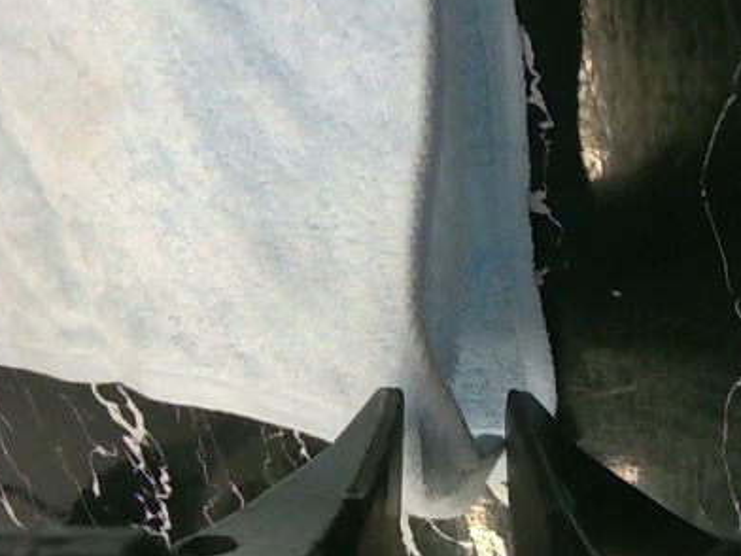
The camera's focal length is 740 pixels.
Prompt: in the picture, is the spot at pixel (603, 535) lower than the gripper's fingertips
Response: yes

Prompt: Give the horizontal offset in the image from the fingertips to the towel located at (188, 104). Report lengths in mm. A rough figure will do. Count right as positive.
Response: -63

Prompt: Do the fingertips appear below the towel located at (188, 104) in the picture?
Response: yes

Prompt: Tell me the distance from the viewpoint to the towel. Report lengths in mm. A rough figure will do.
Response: 174

